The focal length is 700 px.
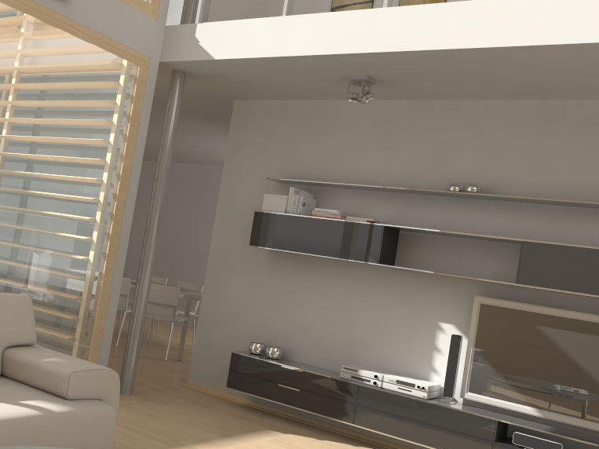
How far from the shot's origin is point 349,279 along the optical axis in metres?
5.68

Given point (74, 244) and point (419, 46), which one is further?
point (74, 244)

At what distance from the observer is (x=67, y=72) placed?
15.8ft

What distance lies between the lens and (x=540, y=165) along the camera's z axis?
5.03 m

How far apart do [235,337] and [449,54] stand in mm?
3101

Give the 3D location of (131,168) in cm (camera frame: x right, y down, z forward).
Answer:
(-133, -44, 544)

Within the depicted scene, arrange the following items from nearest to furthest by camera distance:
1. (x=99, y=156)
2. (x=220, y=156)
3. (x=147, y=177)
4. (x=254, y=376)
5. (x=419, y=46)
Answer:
(x=419, y=46) → (x=99, y=156) → (x=254, y=376) → (x=220, y=156) → (x=147, y=177)

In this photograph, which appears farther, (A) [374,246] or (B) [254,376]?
(B) [254,376]

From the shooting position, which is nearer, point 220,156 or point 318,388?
point 318,388

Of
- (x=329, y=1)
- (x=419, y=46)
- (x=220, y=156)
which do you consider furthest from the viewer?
(x=220, y=156)

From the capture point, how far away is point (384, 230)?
5.26m

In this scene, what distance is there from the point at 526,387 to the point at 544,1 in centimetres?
249

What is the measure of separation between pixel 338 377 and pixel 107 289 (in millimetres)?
1909

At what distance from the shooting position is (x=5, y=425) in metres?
2.85

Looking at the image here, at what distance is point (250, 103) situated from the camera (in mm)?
6438

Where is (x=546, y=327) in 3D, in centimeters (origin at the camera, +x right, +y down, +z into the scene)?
(166, 70, 478)

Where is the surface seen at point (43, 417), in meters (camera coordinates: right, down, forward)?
(-1.13, 0.85, 3.02)

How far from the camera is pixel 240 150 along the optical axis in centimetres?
642

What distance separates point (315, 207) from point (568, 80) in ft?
7.27

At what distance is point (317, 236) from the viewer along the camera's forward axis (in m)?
5.54

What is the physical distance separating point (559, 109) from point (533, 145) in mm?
301

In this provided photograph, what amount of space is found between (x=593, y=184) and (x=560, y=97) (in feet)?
2.15

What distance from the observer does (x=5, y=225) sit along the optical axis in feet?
14.8
